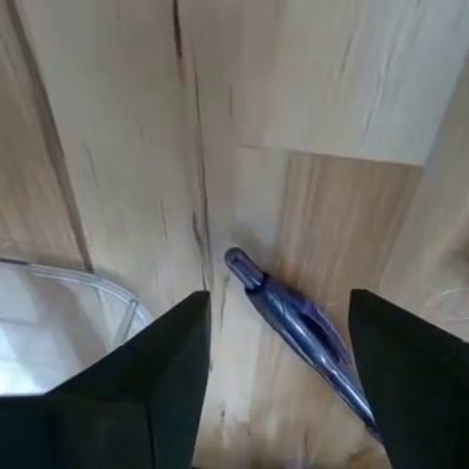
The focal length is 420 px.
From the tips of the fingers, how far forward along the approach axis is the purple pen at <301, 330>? Roughly 0.016 meters.
